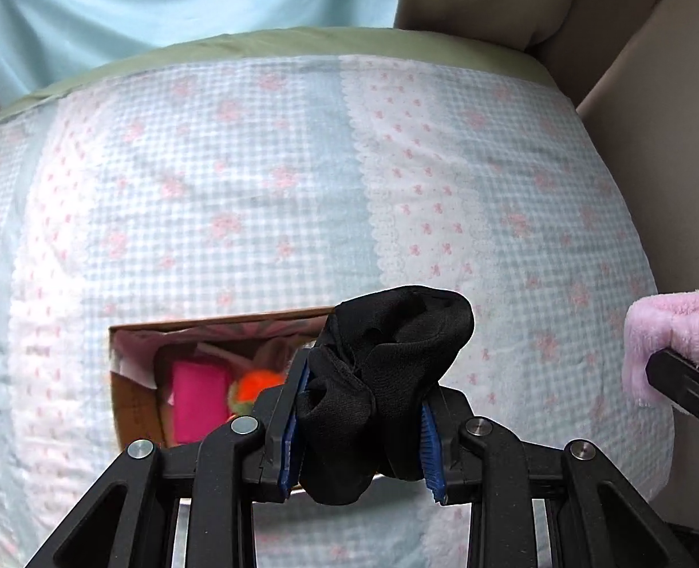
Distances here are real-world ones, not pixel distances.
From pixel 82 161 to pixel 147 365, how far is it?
1.248 ft

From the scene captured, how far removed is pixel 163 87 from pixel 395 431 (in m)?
0.657

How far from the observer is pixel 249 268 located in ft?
1.434

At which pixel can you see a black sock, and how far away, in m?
[386,371], 0.095 m

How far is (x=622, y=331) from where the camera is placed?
466 mm

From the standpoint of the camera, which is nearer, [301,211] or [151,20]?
[301,211]

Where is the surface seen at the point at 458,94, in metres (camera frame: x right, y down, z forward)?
(0.197, -0.345, 0.555)

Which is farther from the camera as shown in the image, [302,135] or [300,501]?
[302,135]

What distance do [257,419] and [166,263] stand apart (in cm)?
41.3

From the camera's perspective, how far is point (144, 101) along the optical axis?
488 millimetres

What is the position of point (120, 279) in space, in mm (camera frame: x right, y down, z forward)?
(-314, -4, 410)

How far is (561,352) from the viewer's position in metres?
0.447

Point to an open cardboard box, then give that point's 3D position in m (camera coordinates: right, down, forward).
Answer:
(132, 411), at (-0.233, 0.138, 0.308)

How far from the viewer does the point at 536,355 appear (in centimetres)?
44.5

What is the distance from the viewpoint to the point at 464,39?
628 mm

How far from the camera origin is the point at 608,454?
401 mm

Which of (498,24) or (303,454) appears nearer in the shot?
(303,454)

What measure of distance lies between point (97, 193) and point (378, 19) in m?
0.807

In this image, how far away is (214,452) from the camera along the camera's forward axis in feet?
0.227
